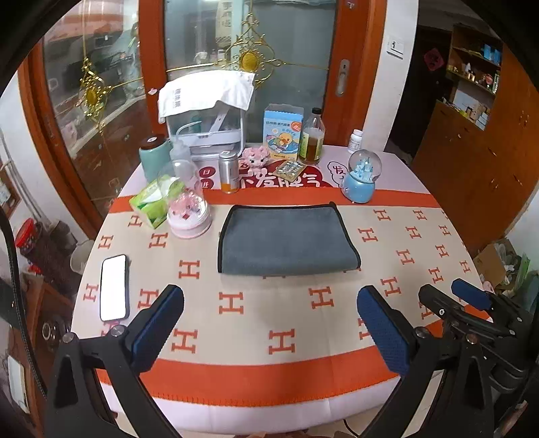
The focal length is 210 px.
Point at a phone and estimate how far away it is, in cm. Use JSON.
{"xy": [115, 288], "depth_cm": 34.6}
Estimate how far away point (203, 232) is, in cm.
46.8
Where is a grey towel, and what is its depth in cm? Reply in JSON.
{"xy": [286, 241], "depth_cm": 45.4}
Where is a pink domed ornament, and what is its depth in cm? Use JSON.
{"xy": [189, 216], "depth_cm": 44.0}
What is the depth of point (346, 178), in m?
0.554
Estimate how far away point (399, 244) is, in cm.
47.6
